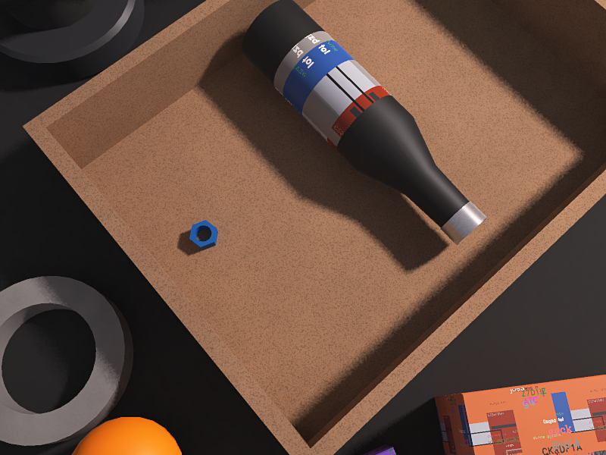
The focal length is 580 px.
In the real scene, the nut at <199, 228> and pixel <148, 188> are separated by 5.7 cm, point to point.
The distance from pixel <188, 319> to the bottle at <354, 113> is 19.0 cm.
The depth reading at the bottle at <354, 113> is 42.7 cm.
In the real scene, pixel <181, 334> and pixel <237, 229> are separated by 9.1 cm, point to point.
